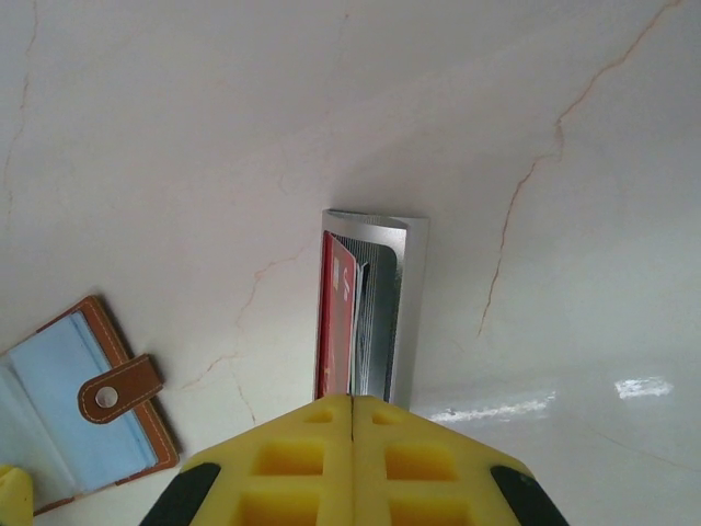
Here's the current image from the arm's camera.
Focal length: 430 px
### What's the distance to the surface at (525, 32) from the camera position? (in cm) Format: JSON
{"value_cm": 15.4}

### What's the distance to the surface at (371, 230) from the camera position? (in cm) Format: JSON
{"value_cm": 13.8}

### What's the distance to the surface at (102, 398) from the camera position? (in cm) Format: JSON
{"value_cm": 21.2}

